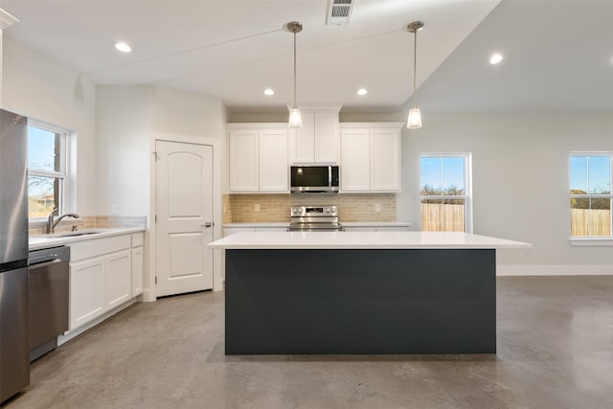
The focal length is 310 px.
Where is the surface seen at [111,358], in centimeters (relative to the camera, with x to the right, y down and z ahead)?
(-151, 120, 240)

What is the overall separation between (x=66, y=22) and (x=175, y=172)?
183 centimetres

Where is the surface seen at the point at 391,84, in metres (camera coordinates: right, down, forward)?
(1.09, -1.53, 3.96)

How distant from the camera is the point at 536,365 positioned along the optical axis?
2254 mm

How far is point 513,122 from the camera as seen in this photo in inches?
202

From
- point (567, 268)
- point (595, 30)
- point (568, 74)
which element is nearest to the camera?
point (595, 30)

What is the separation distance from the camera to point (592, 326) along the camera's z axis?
9.76ft

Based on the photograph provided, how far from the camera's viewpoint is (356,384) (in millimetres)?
2021

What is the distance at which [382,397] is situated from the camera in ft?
6.21

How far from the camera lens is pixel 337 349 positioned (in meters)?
2.41

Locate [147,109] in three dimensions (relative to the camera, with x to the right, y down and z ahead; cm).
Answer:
(-198, -117, 383)

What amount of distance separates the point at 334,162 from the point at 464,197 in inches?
93.5

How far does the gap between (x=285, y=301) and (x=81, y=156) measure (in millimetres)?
3045

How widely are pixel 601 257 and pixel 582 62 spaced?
11.0 ft

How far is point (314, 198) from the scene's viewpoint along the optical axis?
5.05 meters

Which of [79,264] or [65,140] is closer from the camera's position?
[79,264]

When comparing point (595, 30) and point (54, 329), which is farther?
point (595, 30)

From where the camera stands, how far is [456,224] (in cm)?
524

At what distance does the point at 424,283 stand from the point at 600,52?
3.52m

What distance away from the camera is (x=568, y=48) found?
11.1 ft

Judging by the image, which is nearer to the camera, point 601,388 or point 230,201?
point 601,388

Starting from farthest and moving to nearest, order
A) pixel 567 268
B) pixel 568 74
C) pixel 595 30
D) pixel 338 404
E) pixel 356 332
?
pixel 567 268 → pixel 568 74 → pixel 595 30 → pixel 356 332 → pixel 338 404

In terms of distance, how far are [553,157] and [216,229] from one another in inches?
218
